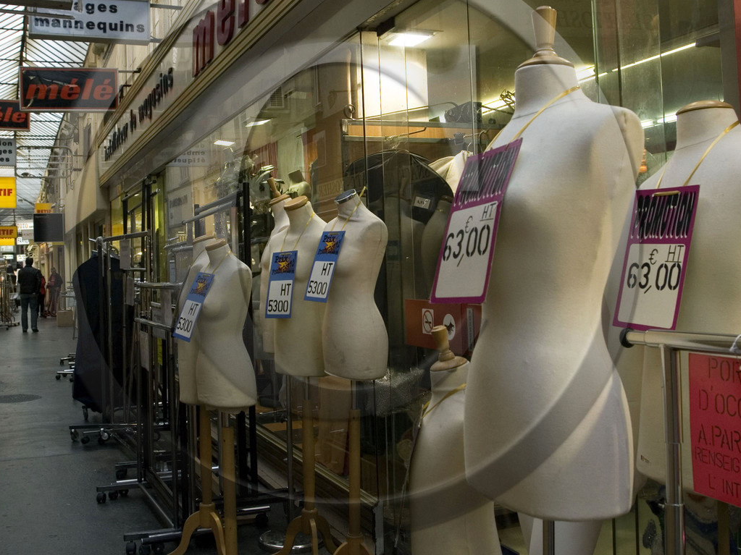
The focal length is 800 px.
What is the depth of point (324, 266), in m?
3.454
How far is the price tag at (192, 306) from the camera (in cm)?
340.0
